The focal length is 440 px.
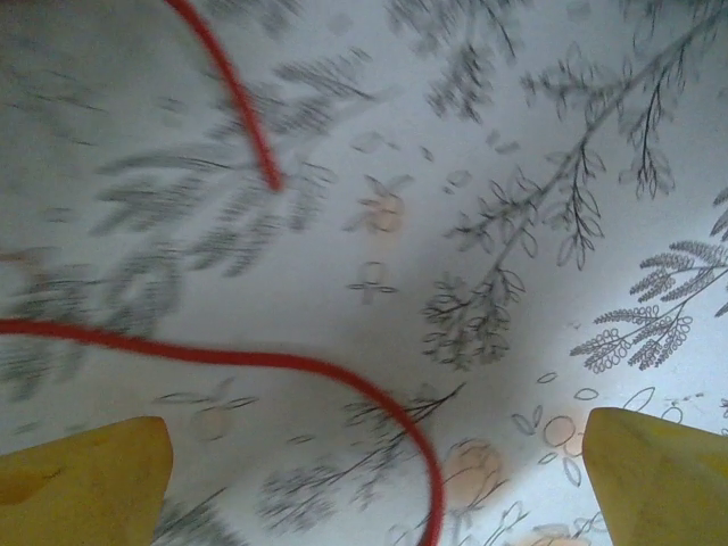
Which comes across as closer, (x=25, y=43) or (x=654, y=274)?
(x=25, y=43)

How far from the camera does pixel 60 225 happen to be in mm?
97

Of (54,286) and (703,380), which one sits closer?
(54,286)

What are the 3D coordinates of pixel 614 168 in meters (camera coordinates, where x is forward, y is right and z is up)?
(0.110, 0.062, 0.026)

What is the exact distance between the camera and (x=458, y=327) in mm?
109

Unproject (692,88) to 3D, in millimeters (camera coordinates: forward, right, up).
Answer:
(111, 82, 47)

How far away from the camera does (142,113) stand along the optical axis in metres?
0.10

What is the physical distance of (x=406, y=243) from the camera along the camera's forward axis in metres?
0.11

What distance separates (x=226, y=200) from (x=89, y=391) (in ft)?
0.18

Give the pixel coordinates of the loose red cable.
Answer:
[263, 362]

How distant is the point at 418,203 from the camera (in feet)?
0.35

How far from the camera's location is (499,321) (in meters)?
0.11

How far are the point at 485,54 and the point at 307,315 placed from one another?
7.5 centimetres

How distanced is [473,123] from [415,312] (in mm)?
47

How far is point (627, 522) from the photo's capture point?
80 millimetres

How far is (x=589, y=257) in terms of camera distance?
0.11m

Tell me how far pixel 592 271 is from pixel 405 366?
0.175ft
